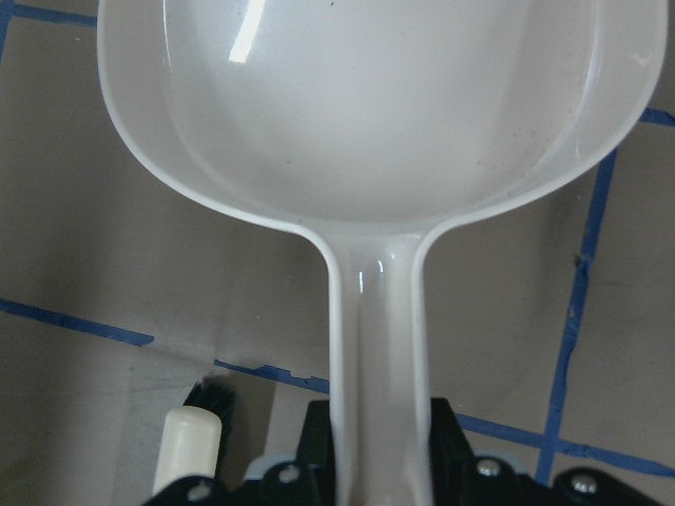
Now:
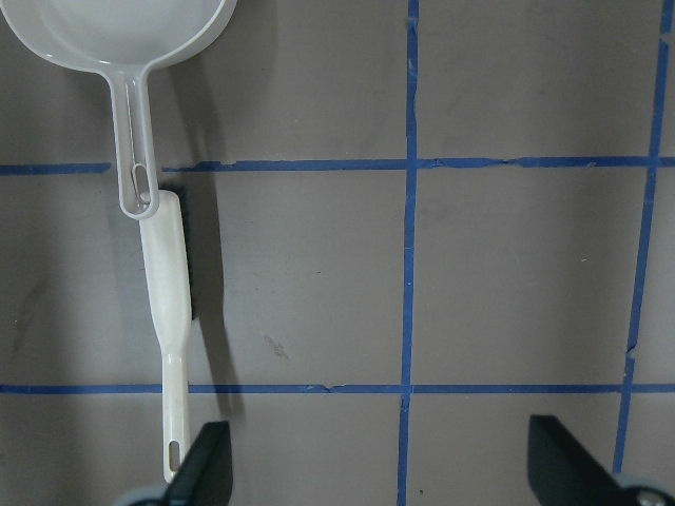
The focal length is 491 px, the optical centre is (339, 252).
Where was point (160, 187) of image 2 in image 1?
[205, 384]
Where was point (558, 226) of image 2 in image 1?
out of view
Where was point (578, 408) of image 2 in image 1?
out of view
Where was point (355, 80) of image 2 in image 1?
[495, 315]
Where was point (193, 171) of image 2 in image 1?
[254, 374]
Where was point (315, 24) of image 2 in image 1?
[458, 234]
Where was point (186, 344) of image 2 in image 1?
out of view
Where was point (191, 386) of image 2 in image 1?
out of view
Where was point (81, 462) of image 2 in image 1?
out of view
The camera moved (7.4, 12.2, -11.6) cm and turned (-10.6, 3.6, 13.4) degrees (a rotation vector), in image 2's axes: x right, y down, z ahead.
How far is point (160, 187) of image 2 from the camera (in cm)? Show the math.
Match in image 1: (205, 384)
Lens distortion: small
Without the rotation = (205, 384) rotated by (10.6, -3.6, -13.4) degrees = (201, 322)
Shift in y = 322 − 187 = 135 px
Pixels from centre = 322 − 252 = 70 px
Depth = (focal length × move down − pixels from centre × move ahead) ÷ shift = (491 × 12.2 − 70 × (-11.6)) ÷ 135 = (5990.2 − (-812)) ÷ 135 = 6802.2 ÷ 135 = 50.4 cm
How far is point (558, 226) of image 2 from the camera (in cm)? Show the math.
Match in image 1: out of view, so can't triangulate
Estimated depth ≈ 49.6 cm
